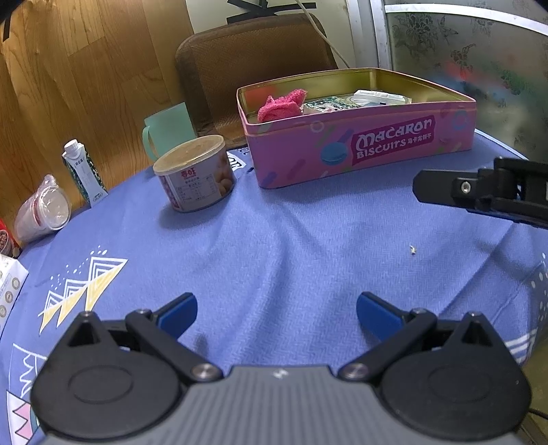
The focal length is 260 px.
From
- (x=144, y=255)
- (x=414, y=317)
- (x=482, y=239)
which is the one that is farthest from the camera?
(x=144, y=255)

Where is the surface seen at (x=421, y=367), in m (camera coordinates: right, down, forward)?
(0.038, 0.035, 0.054)

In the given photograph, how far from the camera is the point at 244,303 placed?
163 millimetres

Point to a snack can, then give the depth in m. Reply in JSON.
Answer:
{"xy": [195, 173], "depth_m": 0.237}

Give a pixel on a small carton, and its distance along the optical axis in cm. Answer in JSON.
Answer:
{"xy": [84, 169], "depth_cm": 34.7}

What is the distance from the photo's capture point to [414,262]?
163 millimetres

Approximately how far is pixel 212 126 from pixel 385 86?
14.63 inches

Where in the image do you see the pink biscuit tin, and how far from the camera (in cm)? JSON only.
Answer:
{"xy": [359, 151], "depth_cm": 24.3}

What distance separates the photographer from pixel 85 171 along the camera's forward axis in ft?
1.148

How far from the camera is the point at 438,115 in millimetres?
222

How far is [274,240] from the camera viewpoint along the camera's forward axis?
0.198 meters

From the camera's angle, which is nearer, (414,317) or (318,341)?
(414,317)

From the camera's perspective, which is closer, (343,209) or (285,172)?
(343,209)

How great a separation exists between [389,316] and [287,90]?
0.490m

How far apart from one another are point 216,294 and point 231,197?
0.361ft

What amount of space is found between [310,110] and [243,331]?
0.988 feet

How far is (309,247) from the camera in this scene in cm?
19.0

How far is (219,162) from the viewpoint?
0.821 ft

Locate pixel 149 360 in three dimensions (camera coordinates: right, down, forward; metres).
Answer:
(-0.036, 0.035, 0.058)

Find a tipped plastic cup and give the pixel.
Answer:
(44, 212)

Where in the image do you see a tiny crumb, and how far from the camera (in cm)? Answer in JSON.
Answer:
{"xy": [412, 249], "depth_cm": 17.1}

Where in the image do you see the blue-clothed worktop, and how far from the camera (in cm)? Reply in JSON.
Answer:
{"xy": [274, 246], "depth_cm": 19.2}

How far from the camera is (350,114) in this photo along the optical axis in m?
0.214
